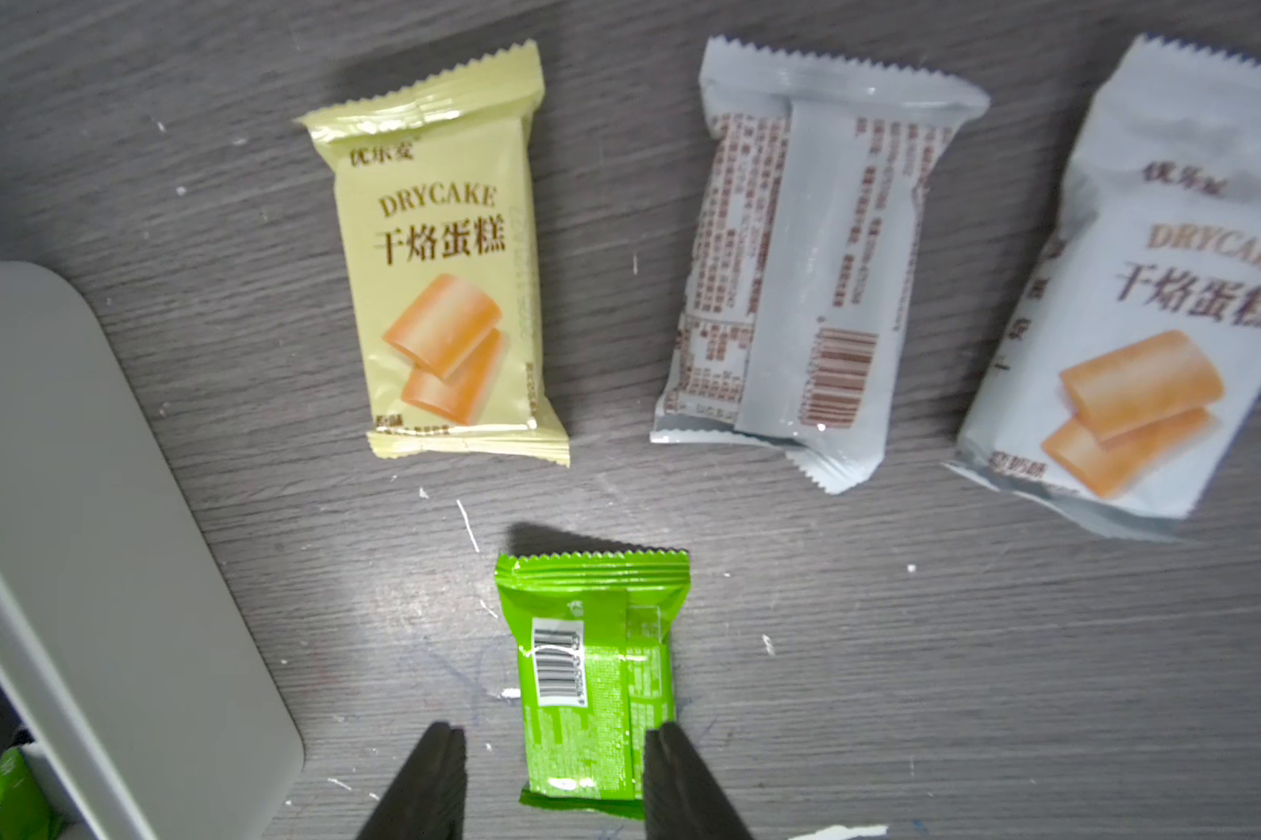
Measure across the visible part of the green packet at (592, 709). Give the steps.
Physical size: about 7.7 cm
Edges: (592, 554), (592, 808)
Size in the image = 808 - 554 = 254 px
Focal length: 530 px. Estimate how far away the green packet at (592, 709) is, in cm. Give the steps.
Distance from the camera = focal length * physical size / size in the image = 530 * 7.7 / 254 = 16.1 cm
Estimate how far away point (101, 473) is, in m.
0.147
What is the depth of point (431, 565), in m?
0.166
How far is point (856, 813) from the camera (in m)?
0.170
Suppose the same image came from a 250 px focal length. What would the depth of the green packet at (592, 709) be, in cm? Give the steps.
Distance from the camera = focal length * physical size / size in the image = 250 * 7.7 / 254 = 7.6 cm
